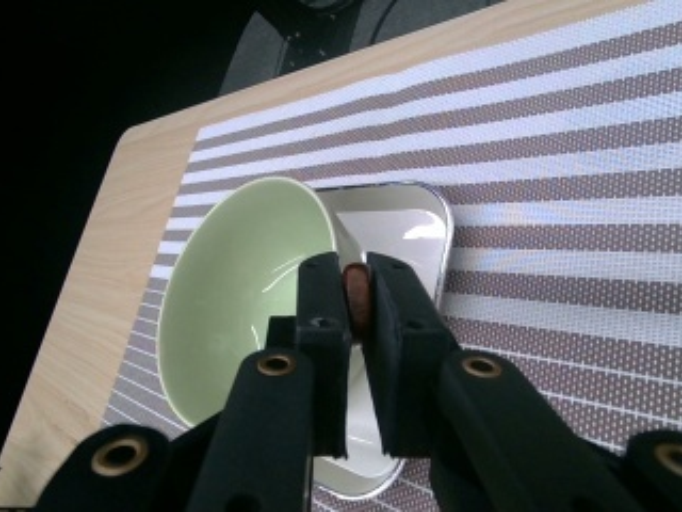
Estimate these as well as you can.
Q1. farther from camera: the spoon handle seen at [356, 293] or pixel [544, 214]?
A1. Pixel [544, 214].

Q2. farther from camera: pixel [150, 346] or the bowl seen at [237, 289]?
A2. Pixel [150, 346].

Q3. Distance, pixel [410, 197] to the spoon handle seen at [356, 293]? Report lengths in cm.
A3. About 15 cm.

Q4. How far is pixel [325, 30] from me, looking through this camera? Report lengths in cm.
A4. About 159 cm.

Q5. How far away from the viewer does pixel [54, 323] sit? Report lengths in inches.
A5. About 20 in.

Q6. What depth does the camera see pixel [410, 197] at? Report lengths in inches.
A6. About 10 in.

